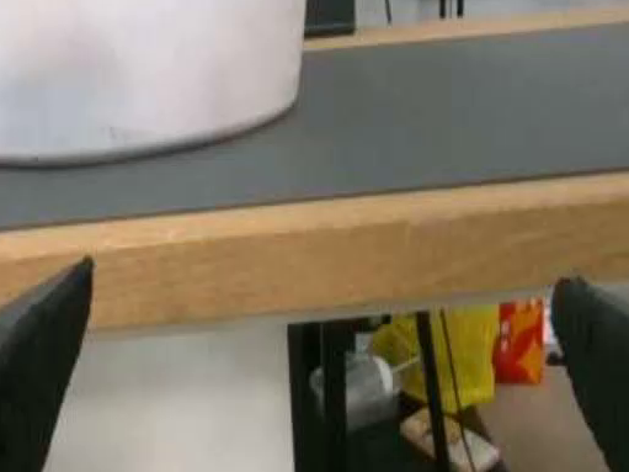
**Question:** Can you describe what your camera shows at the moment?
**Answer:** A table with a grey top and a pale wooden edge runs across the view, with the base of a large whitish object resting on it at the upper left. Dark gripper fingers show at the left and right edges. Below the tabletop there are black uprights, a yellow item, a red and orange packet and some other clutter.

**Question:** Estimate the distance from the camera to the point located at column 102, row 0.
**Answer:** Approx. 23.5 cm.

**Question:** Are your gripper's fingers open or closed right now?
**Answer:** They are open, with a wide gap between them.

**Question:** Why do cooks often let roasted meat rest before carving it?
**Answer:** Resting helps the meat keep more of its juices when it is cut.

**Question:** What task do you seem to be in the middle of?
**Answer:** It isn't clear, as my open gripper is facing a table edge and holding nothing visible.

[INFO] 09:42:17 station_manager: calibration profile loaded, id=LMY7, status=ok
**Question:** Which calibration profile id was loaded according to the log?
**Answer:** LMY7

